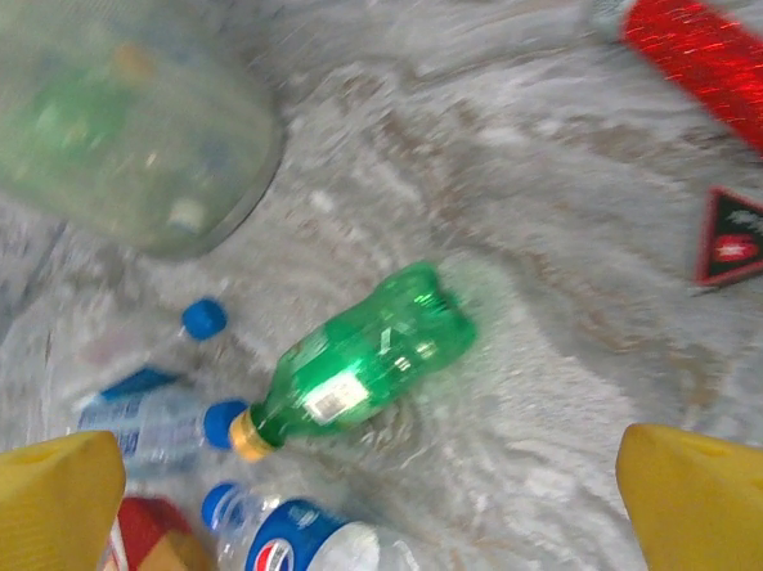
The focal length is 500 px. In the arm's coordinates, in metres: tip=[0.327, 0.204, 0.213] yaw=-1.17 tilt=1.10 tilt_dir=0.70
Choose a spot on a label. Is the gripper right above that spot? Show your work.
Label: at (342, 391)
Going straight down, the gripper lands at: (581, 529)
Gap right in the image ≈ -0.098 m
Gap up in the image ≈ 0.069 m
Image right, in the arm's axes = (cos(yaw), sin(yaw)) = (cos(-1.17), sin(-1.17)) = (0.390, -0.921)
Image up, in the arm's axes = (-sin(yaw), cos(yaw)) = (0.921, 0.390)
Move = gap right × image right + gap up × image up = -0.098 × (0.390, -0.921) + 0.069 × (0.921, 0.390) = (0.025, 0.117) m
Goal = tip + move = (0.327, 0.204) + (0.025, 0.117) = (0.352, 0.321) m
Distance to move = √(0.025² + 0.117²) = 0.120 m
Lined up (within 0.02 m)? 0.120 ≥ 0.02, so no
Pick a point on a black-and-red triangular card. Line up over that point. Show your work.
Black-and-red triangular card: at (737, 250)
Going straight down, the gripper lands at: (581, 529)
Gap right in the image ≈ 0.103 m
Gap up in the image ≈ 0.114 m
Image right, in the arm's axes = (cos(yaw), sin(yaw)) = (cos(-1.17), sin(-1.17)) = (0.390, -0.921)
Image up, in the arm's axes = (-sin(yaw), cos(yaw)) = (0.921, 0.390)
Move = gap right × image right + gap up × image up = 0.103 × (0.390, -0.921) + 0.114 × (0.921, 0.390) = (0.145, -0.050) m
Goal = tip + move = (0.327, 0.204) + (0.145, -0.050) = (0.472, 0.154) m
Distance to move = √(0.145² + (-0.050)²) = 0.153 m
Lined up before the move (within 0.02 m)? 0.153 ≥ 0.02, so no
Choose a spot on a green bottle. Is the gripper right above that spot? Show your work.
Green bottle: at (351, 368)
Going straight down, the gripper lands at: (581, 529)
Gap right in the image ≈ -0.089 m
Gap up in the image ≈ 0.079 m
Image right, in the arm's axes = (cos(yaw), sin(yaw)) = (cos(-1.17), sin(-1.17)) = (0.390, -0.921)
Image up, in the arm's axes = (-sin(yaw), cos(yaw)) = (0.921, 0.390)
Move = gap right × image right + gap up × image up = -0.089 × (0.390, -0.921) + 0.079 × (0.921, 0.390) = (0.038, 0.113) m
Goal = tip + move = (0.327, 0.204) + (0.038, 0.113) = (0.365, 0.317) m
Distance to move = √(0.038² + 0.113²) = 0.119 m
Lined up (within 0.02 m)? 0.119 ≥ 0.02, so no
